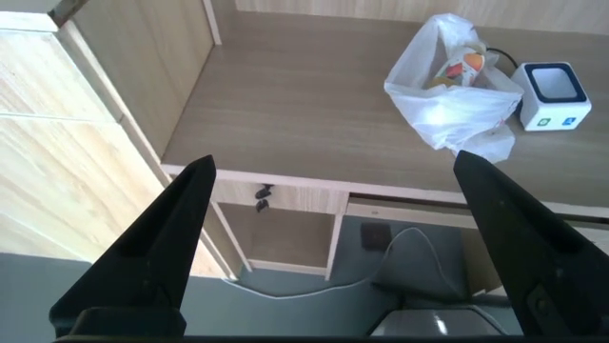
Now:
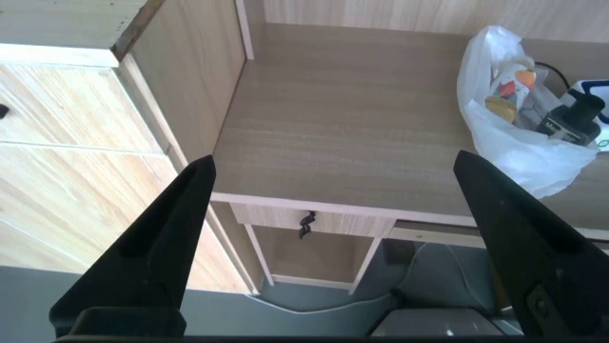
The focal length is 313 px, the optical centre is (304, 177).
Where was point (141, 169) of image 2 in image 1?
[98, 139]
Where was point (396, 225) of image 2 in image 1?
[350, 200]
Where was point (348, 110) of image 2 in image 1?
[308, 91]
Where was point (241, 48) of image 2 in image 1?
[208, 33]
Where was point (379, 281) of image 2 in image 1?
[355, 267]
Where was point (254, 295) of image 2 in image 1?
[231, 280]
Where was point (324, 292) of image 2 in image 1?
[301, 277]
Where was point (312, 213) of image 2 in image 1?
[267, 187]
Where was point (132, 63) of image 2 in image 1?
[75, 30]
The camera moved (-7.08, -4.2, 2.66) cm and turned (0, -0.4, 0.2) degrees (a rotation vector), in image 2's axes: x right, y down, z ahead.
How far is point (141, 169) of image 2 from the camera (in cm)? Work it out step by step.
Same point in image 1: (98, 139)
Lens distortion: small
With the camera's turn undone = (98, 139) rotated by (0, 0.4, -0.2) degrees = (101, 140)
Parallax in x = 101 - 141 = -40 px
Pixels from centre = 101 - 304 = -203 px
Depth = (focal length * move right - pixels from centre * move ahead) / parallax = (313 * (-7.08) - (-203) * 2.66) / (-40) = (-2216.04 - (-539.98)) / (-40) = -1676.06 / (-40) = 41.9 cm
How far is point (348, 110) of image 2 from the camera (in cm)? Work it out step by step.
Same point in image 1: (308, 91)
Lens distortion: small
With the camera's turn undone = (308, 91) rotated by (0, 0.4, -0.2) degrees = (310, 91)
Parallax in x = 310 - 348 = -38 px
Pixels from centre = 310 - 304 = 6 px
Depth = (focal length * move right - pixels from centre * move ahead) / parallax = (313 * (-7.08) - 6 * 2.66) / (-38) = (-2216.04 - 15.96) / (-38) = -2232 / (-38) = 58.7 cm
